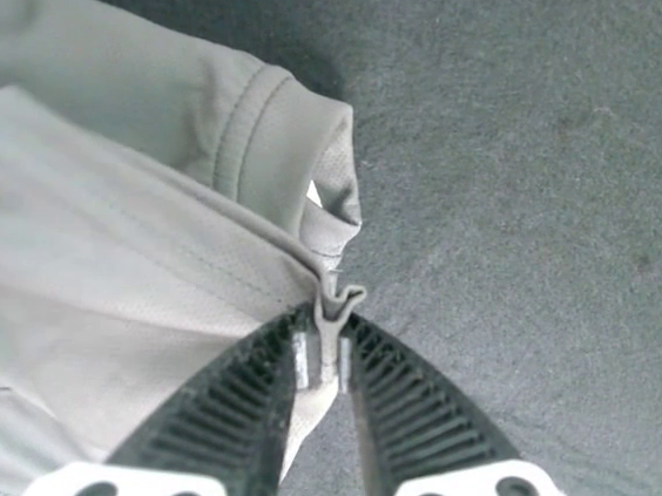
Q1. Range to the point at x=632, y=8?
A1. 0.175 meters

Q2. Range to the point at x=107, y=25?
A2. 0.149 meters

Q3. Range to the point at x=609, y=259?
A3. 0.202 meters

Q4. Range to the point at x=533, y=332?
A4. 0.209 meters

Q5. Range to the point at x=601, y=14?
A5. 0.175 meters

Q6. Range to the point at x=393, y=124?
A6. 0.181 meters

